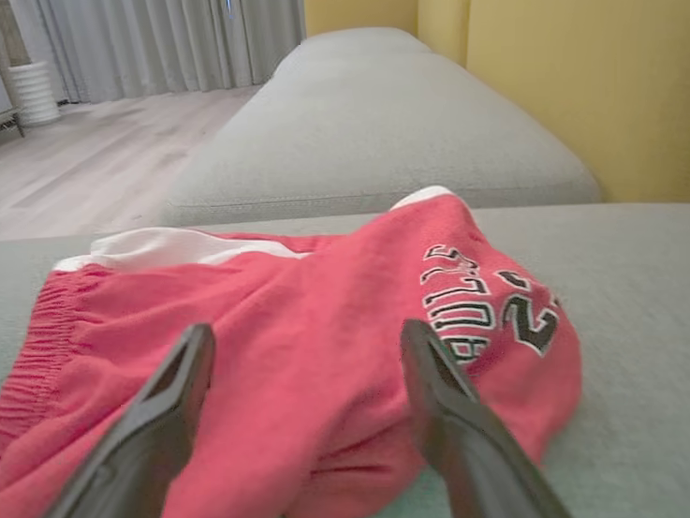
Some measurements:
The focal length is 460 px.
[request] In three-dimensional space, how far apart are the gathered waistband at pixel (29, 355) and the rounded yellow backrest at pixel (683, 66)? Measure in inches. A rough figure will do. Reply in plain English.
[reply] It's about 24 inches.
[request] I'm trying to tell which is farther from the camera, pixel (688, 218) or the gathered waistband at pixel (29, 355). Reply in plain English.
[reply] The farther one is pixel (688, 218).
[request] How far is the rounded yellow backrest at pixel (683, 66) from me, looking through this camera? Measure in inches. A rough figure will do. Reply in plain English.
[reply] 19 inches, roughly.
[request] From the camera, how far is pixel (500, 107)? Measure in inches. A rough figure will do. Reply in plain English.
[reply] That's 31 inches.
